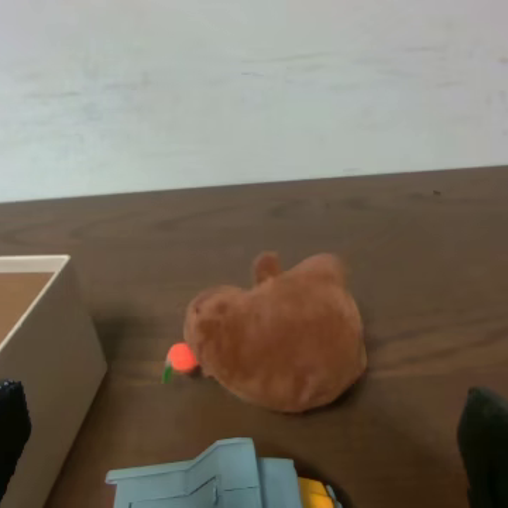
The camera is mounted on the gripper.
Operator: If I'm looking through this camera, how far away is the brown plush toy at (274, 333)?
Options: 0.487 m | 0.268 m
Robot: 0.268 m
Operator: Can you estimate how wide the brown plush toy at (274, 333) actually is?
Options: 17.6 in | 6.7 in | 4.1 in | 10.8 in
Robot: 4.1 in
